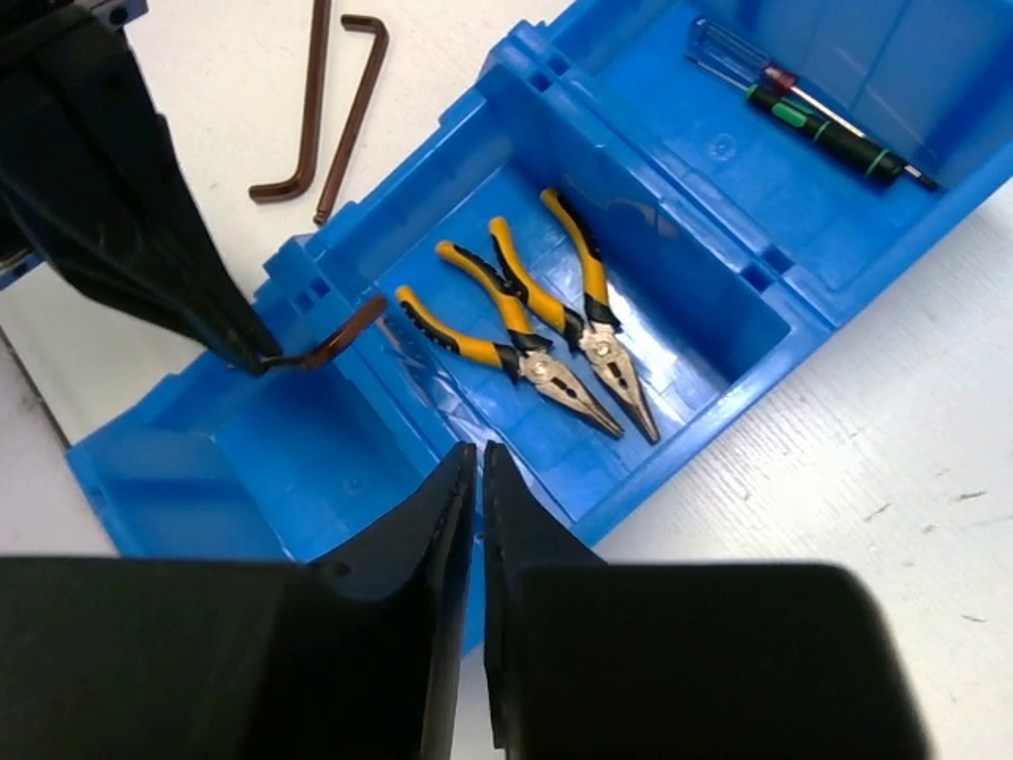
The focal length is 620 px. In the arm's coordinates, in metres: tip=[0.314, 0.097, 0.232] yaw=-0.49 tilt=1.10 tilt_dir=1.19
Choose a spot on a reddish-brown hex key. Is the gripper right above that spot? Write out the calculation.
Reddish-brown hex key: at (371, 24)
Spot straight below the gripper: (579, 492)
Offset right in the image ≈ -0.143 m
Offset up in the image ≈ 0.333 m
Image right, in the arm's axes = (cos(yaw), sin(yaw)) = (cos(-0.49), sin(-0.49)) = (0.882, -0.471)
Image up, in the arm's axes = (-sin(yaw), cos(yaw)) = (0.471, 0.882)
Move = offset right × image right + offset up × image up = -0.143 × (0.882, -0.471) + 0.333 × (0.471, 0.882) = (0.031, 0.361) m
Goal = tip + move = (0.314, 0.097) + (0.031, 0.361) = (0.345, 0.458) m
Length of the move = √(0.031² + 0.361²) = 0.362 m
Lined up (within 0.02 m)? 0.362 ≥ 0.02, so no
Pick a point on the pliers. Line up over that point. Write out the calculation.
Pliers: at (592, 333)
Spot straight below the gripper: (579, 492)
Offset right in the image ≈ 0.011 m
Offset up in the image ≈ 0.090 m
Image right, in the arm's axes = (cos(yaw), sin(yaw)) = (cos(-0.49), sin(-0.49)) = (0.882, -0.471)
Image up, in the arm's axes = (-sin(yaw), cos(yaw)) = (0.471, 0.882)
Move = offset right × image right + offset up × image up = 0.011 × (0.882, -0.471) + 0.090 × (0.471, 0.882) = (0.052, 0.074) m
Goal = tip + move = (0.314, 0.097) + (0.052, 0.074) = (0.366, 0.171) m
Length of the move = √(0.052² + 0.074²) = 0.090 m
Lined up before the move (within 0.02 m)? 0.090 ≥ 0.02, so no
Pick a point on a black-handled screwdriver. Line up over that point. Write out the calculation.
Black-handled screwdriver: at (866, 157)
Spot straight below the gripper: (579, 492)
Offset right in the image ≈ 0.163 m
Offset up in the image ≈ 0.179 m
Image right, in the arm's axes = (cos(yaw), sin(yaw)) = (cos(-0.49), sin(-0.49)) = (0.882, -0.471)
Image up, in the arm's axes = (-sin(yaw), cos(yaw)) = (0.471, 0.882)
Move = offset right × image right + offset up × image up = 0.163 × (0.882, -0.471) + 0.179 × (0.471, 0.882) = (0.228, 0.081) m
Goal = tip + move = (0.314, 0.097) + (0.228, 0.081) = (0.542, 0.178) m
Length of the move = √(0.228² + 0.081²) = 0.242 m
Lined up before the move (within 0.02 m)? 0.242 ≥ 0.02, so no
